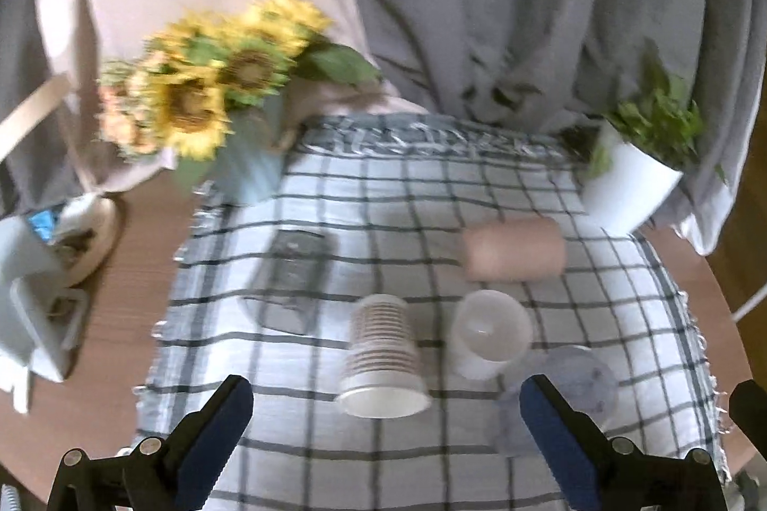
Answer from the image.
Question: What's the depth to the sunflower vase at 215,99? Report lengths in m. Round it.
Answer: 0.21 m

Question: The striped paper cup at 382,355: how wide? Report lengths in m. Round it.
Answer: 0.06 m

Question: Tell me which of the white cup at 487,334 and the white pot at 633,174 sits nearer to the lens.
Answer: the white cup

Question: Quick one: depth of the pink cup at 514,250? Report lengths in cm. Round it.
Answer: 32 cm

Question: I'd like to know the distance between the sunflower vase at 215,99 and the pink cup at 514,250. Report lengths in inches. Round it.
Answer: 13 in

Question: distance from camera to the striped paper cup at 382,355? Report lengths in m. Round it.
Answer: 0.25 m

